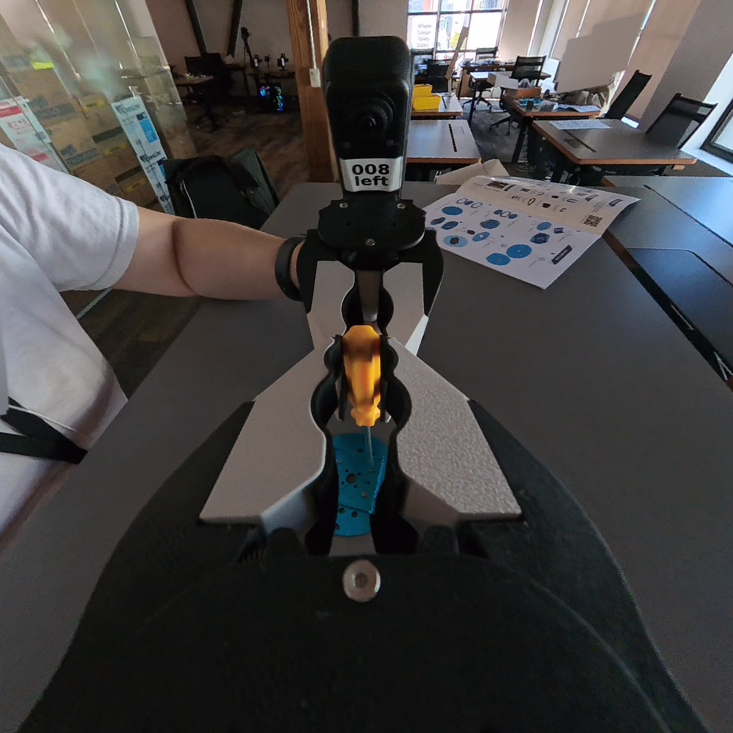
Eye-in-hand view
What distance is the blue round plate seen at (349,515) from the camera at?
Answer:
The blue round plate seen at (349,515) sits about 0.223 meters away.
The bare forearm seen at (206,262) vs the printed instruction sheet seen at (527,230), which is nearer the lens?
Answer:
the bare forearm
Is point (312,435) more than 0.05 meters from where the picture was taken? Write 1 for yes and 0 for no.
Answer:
1
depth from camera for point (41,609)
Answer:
Its depth is about 0.191 meters.
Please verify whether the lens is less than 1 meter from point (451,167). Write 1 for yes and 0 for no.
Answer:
0
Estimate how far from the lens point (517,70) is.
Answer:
I'd estimate 4.187 meters.
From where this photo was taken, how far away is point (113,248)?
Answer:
I'd say 0.334 meters.
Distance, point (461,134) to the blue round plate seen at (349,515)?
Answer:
~3.249 meters
